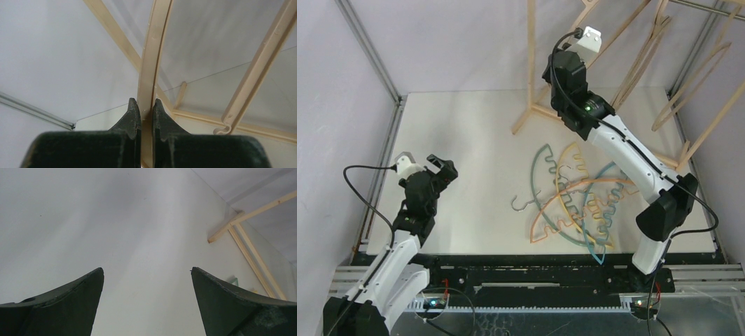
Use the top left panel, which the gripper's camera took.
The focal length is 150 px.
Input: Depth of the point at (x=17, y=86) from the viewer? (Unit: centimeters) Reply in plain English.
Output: Close to 56.2 centimetres.
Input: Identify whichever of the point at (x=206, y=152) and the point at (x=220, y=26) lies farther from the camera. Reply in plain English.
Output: Probably the point at (x=220, y=26).
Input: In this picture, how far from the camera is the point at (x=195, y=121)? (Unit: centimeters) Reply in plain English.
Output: About 52.9 centimetres from the camera.
